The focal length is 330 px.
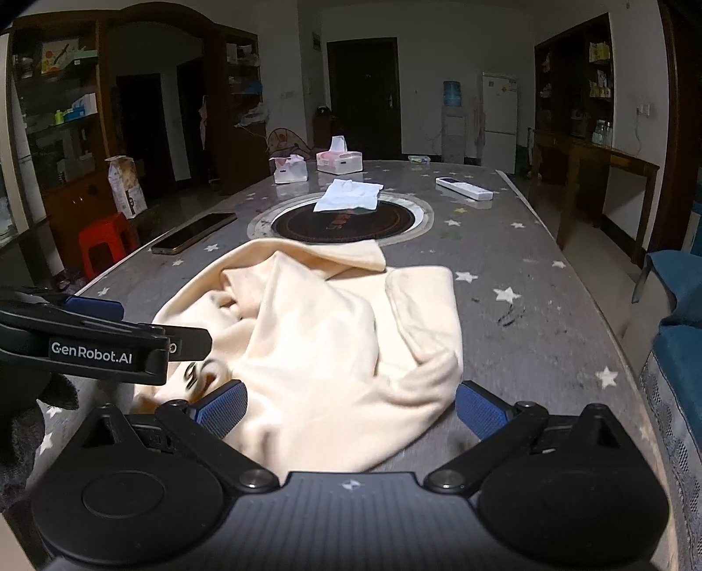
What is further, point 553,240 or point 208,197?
point 208,197

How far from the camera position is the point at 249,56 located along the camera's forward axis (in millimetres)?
3160

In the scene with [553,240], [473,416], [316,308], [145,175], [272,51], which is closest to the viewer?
[473,416]

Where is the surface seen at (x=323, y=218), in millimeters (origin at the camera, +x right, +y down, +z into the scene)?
(-48, -145, 544)

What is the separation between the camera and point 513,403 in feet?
0.652

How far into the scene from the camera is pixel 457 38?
3.301 meters

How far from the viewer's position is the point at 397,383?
0.187 m

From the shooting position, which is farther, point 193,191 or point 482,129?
point 193,191

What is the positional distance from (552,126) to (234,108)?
13.270 ft

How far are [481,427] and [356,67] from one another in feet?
17.092

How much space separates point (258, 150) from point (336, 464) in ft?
14.316

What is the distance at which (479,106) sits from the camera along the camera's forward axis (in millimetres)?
3704

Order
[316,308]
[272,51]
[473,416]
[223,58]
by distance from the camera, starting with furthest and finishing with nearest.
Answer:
[272,51] → [223,58] → [316,308] → [473,416]

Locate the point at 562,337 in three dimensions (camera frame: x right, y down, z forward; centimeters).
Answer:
(19.2, 3.0, 24.9)

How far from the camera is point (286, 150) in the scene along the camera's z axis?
389.1cm

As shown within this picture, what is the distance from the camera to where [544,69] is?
9.858ft

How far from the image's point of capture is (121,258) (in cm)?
159.5

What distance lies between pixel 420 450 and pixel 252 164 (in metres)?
4.268

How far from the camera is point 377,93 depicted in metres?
4.101

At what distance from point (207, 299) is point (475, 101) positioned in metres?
4.932

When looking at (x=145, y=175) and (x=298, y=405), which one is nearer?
(x=298, y=405)

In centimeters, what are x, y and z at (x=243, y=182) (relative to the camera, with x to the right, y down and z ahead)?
(-135.0, -152.6, 374.6)

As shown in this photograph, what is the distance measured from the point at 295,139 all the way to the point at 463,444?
14.427 ft
